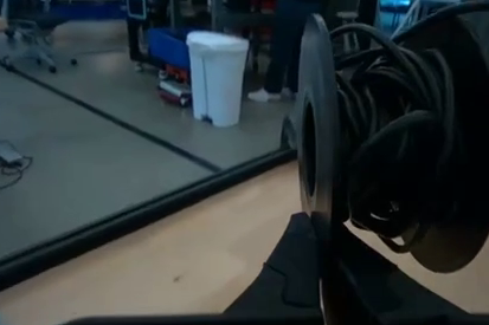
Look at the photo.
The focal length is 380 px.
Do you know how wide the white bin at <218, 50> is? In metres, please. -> 0.391m.
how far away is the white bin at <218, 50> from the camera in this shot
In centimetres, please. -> 262.9cm.
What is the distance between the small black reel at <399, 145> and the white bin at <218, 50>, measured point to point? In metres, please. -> 2.708m.
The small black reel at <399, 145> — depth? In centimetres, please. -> 10.0cm.
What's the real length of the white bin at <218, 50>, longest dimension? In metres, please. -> 0.669m.
